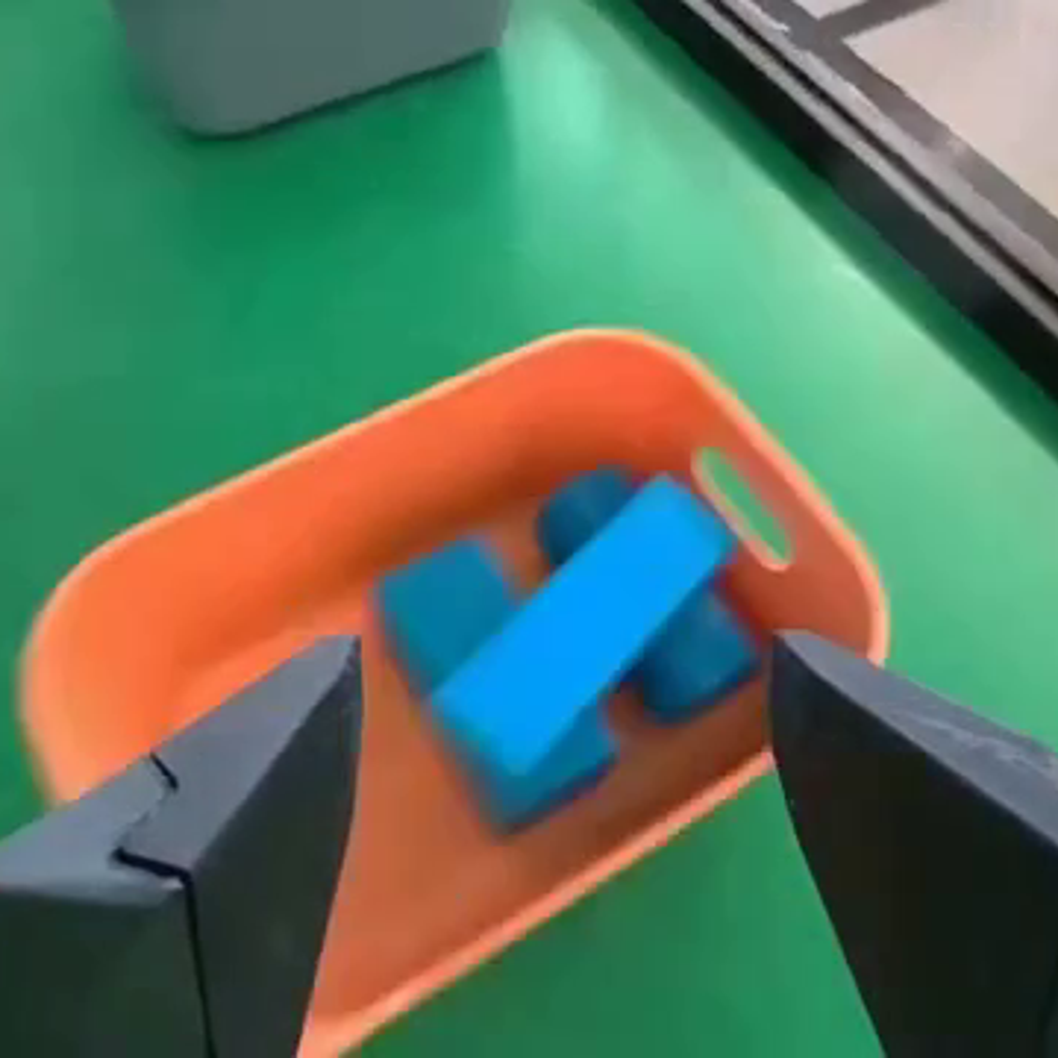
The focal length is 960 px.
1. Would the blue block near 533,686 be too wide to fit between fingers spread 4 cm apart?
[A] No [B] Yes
[A]
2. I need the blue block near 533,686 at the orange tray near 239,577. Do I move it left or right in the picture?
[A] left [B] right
[A]
